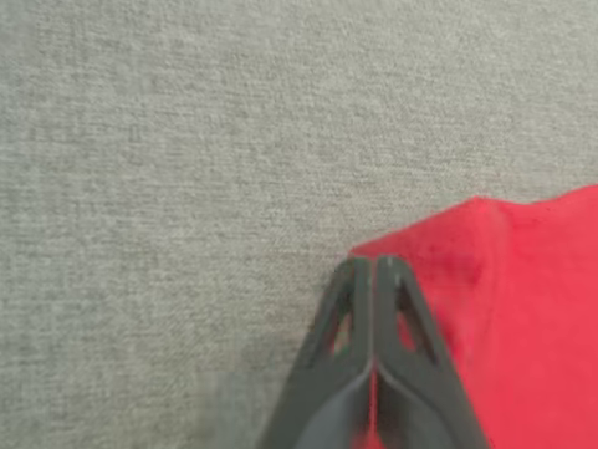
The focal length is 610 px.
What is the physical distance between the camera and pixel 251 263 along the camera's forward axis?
5.38 inches

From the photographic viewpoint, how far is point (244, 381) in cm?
12.4

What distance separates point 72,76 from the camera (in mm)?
142

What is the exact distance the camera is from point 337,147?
16.2 centimetres

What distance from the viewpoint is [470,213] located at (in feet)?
0.515

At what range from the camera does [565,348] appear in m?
0.157

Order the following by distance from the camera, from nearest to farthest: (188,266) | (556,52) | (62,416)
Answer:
(62,416) < (188,266) < (556,52)

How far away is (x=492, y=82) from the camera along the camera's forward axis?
0.668 ft

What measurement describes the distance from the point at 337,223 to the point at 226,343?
0.140 ft

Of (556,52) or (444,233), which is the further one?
(556,52)

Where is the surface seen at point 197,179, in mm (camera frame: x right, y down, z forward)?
(-23, -10, 141)

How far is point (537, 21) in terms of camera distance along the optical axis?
238 millimetres

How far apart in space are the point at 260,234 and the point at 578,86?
155 mm

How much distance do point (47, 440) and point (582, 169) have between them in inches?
7.03

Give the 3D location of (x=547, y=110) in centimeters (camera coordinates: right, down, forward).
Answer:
(8.8, -4.1, 20.8)

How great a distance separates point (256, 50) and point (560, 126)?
0.112m

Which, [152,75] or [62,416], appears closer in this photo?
[62,416]

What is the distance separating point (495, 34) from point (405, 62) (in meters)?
0.053

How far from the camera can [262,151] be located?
152 mm

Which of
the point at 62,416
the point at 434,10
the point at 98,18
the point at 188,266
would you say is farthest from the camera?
the point at 434,10

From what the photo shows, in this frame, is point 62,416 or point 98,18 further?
point 98,18

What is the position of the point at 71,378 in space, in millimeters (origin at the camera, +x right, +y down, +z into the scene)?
(-41, 28, 113)

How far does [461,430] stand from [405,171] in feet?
0.347
